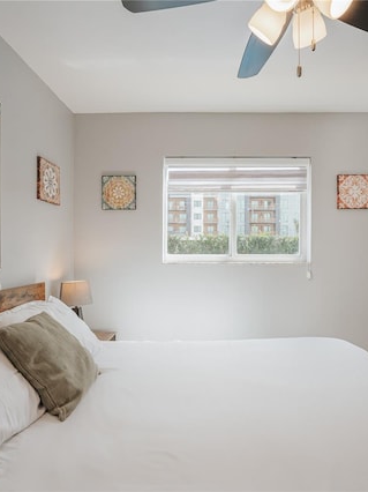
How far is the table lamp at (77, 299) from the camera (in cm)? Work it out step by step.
Opposite edges: (81, 279), (81, 318)
Real size ≈ 30.9 cm
Apparent size = 318 - 279 = 39 px
Focal length ≈ 320 px
Depth = focal length * real size / apparent size = 320 * 30.9 / 39 = 253.5 cm
